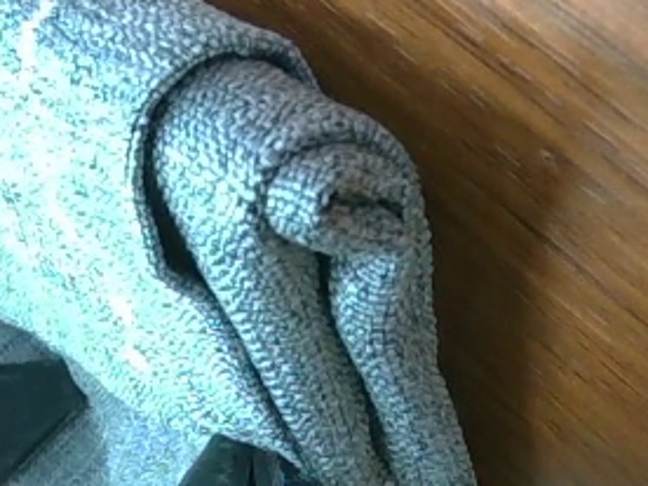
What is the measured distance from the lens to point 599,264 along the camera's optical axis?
0.09m

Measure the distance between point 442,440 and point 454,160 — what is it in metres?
0.03

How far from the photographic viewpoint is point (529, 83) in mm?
82

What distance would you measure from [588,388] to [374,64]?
3.9 centimetres

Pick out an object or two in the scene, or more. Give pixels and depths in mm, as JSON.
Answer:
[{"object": "napkin", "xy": [292, 259], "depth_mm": 93}]

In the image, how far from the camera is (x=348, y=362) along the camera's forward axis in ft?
0.34

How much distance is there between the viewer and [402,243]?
0.09 metres

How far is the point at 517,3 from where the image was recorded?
79mm

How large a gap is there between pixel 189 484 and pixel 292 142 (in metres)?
0.05

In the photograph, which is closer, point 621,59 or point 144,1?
point 621,59

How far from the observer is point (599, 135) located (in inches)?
3.13

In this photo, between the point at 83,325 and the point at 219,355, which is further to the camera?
the point at 83,325

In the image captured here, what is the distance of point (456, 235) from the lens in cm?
9.9

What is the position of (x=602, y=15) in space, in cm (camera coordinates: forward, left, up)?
(7.4, -2.1, 1.7)

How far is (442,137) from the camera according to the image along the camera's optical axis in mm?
93

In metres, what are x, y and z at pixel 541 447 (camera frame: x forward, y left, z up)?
(0.106, -0.025, -0.023)
